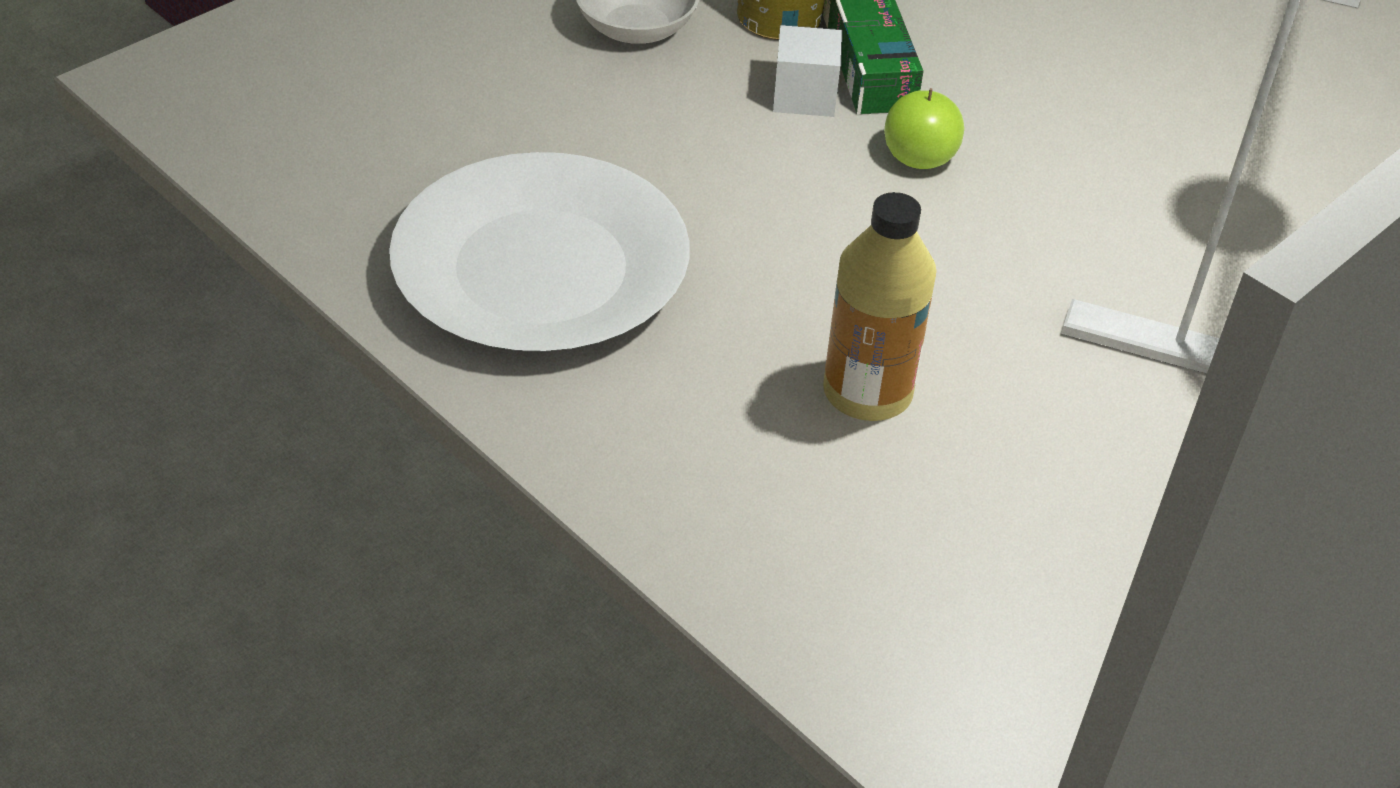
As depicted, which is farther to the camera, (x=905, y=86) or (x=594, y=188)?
(x=905, y=86)

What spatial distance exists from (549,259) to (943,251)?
0.963 ft

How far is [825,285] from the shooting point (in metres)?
1.258

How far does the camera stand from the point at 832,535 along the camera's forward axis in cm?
109.6

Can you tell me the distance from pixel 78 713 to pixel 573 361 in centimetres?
107.6

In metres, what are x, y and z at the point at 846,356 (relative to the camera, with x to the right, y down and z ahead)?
(0.096, -0.025, 1.134)

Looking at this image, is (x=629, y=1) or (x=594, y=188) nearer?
(x=594, y=188)

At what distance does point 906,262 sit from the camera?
3.544 feet

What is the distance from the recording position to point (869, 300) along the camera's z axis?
3.576ft

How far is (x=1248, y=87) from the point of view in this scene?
1.450 metres

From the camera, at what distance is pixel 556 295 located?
4.046 ft

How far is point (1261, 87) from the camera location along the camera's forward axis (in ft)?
3.470

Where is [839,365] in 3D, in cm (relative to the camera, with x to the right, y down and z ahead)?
(9.3, -1.9, 114.5)

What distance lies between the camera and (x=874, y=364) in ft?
3.699

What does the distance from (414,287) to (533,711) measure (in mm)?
910

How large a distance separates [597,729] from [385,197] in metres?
0.879
